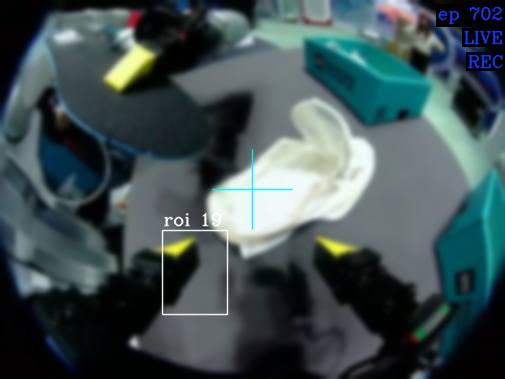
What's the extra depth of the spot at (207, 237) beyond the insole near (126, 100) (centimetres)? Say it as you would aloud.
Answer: Eighteen centimetres.
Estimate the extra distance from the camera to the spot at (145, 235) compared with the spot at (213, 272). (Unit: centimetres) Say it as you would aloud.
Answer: Five centimetres.
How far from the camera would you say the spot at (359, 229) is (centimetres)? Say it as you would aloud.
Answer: Twenty-two centimetres.
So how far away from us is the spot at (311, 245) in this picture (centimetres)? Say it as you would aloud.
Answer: Twenty-three centimetres.
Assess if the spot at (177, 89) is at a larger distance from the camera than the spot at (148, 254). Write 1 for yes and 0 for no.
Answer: 1
